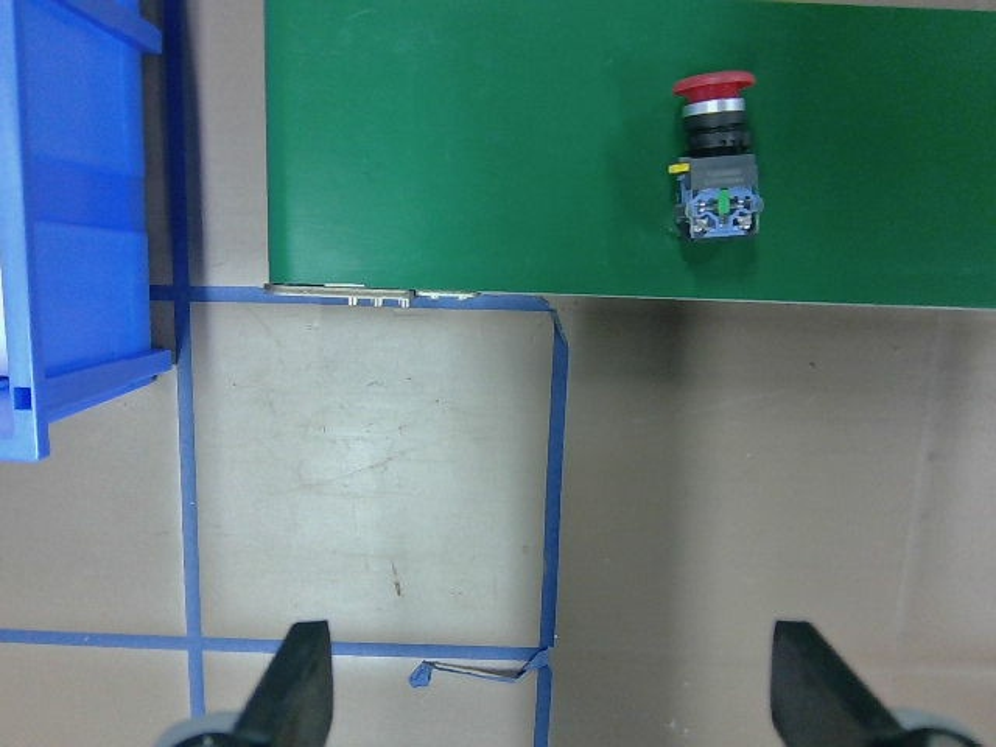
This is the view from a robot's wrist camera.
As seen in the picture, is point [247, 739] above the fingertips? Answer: no
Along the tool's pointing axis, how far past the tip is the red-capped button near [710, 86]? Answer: 21.6 cm
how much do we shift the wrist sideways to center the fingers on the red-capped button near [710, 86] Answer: 8.8 cm to the right
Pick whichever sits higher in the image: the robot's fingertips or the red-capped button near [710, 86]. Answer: the red-capped button near [710, 86]
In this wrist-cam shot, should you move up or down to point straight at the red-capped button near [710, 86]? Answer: up
